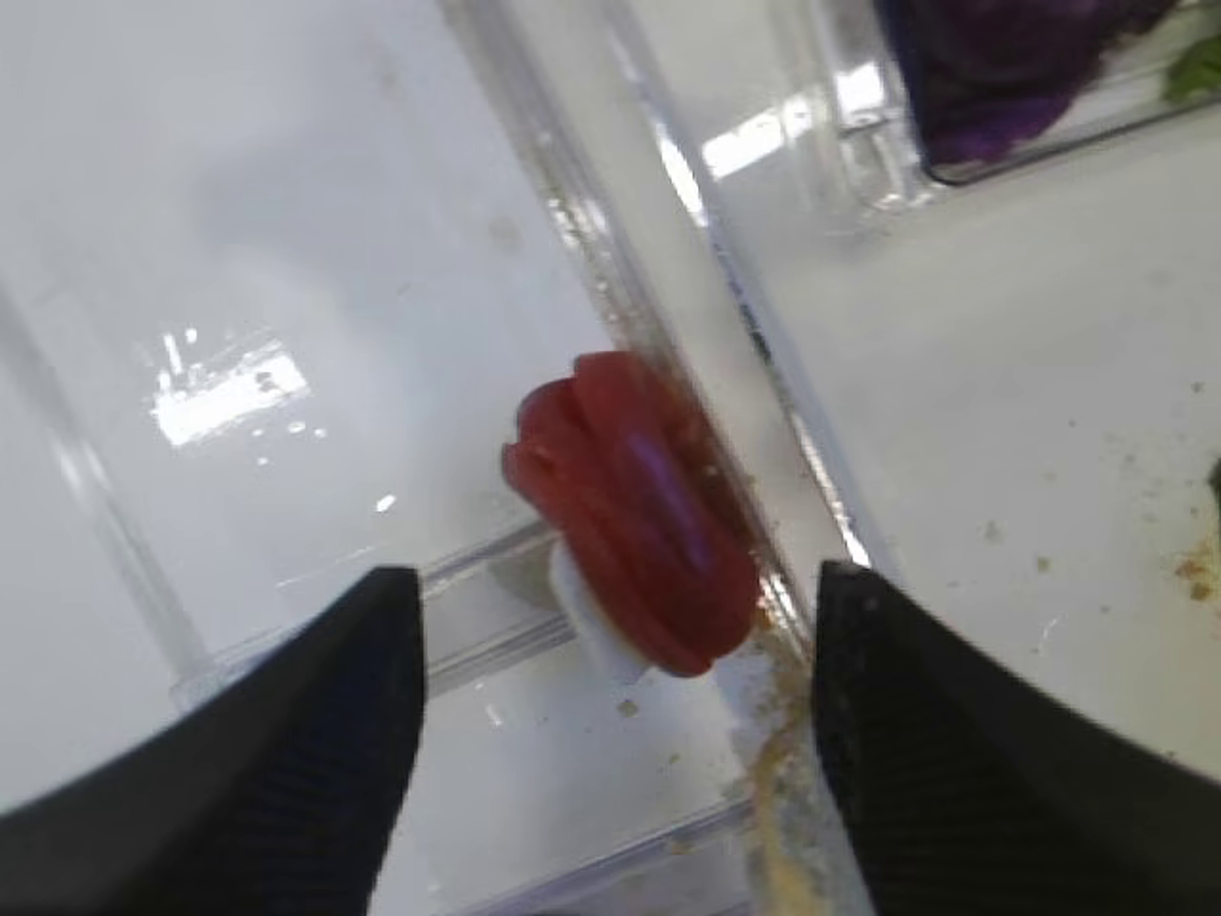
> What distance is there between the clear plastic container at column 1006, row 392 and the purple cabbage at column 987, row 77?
My estimate is 8.3 centimeters.
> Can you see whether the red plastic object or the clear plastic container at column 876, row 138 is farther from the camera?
The clear plastic container is more distant.
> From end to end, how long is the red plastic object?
It measures roughly 7.7 centimeters.
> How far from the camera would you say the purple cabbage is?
It's roughly 23.5 centimeters from the lens.
